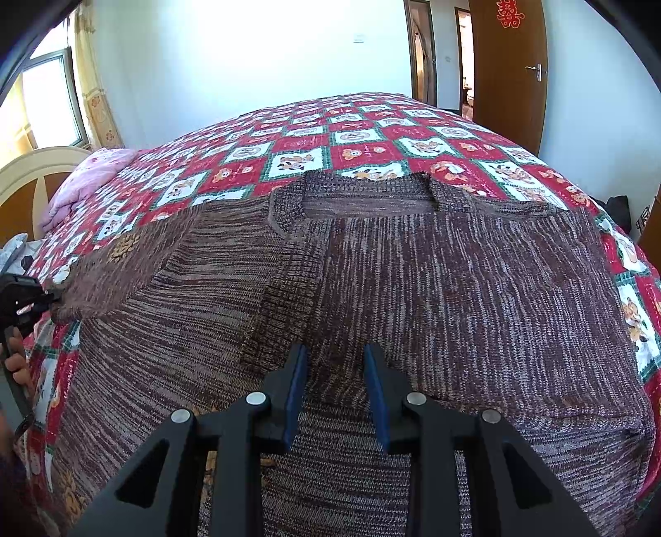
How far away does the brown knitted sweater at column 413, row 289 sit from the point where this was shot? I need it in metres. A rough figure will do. 0.14 metres
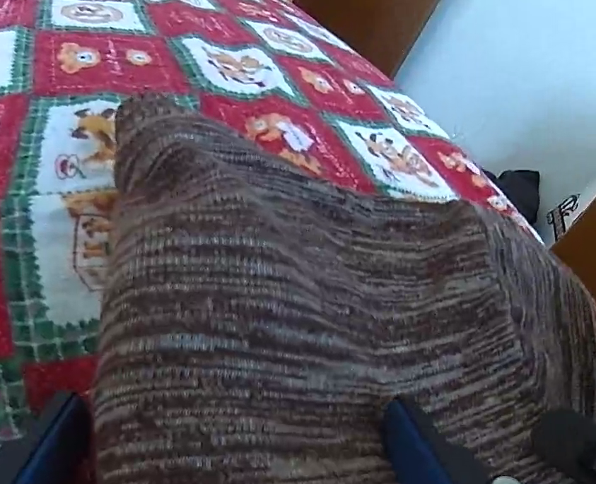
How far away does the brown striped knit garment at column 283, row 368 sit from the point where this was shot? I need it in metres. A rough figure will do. 0.11 metres
